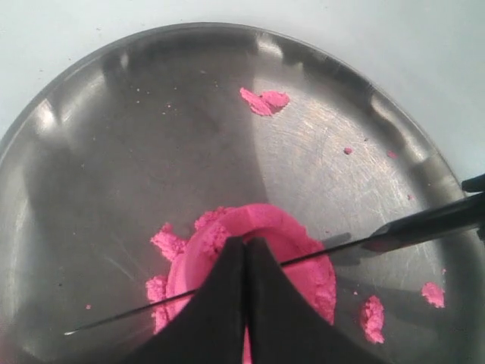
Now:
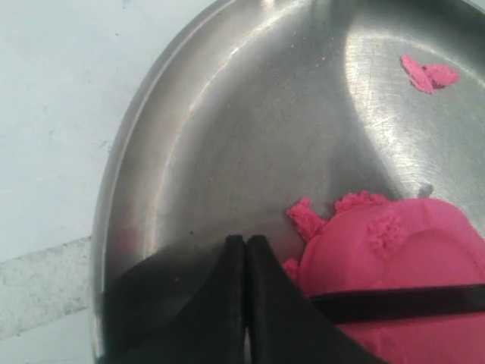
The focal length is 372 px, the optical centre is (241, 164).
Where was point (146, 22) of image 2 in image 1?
out of view
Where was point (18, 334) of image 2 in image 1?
out of view
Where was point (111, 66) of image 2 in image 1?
out of view
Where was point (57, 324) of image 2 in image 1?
out of view
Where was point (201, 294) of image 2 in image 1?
on the gripper
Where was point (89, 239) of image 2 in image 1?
out of view
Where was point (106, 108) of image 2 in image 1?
out of view
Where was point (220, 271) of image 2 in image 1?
on the gripper
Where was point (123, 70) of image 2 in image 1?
out of view
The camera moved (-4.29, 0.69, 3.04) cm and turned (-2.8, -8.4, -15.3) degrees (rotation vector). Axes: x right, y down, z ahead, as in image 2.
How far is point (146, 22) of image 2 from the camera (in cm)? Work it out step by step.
Same point in image 1: out of view, so can't triangulate
Estimated depth ≈ 13.9 cm
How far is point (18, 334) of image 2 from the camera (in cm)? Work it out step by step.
Same point in image 1: out of view, so can't triangulate
Estimated depth ≈ 10.0 cm
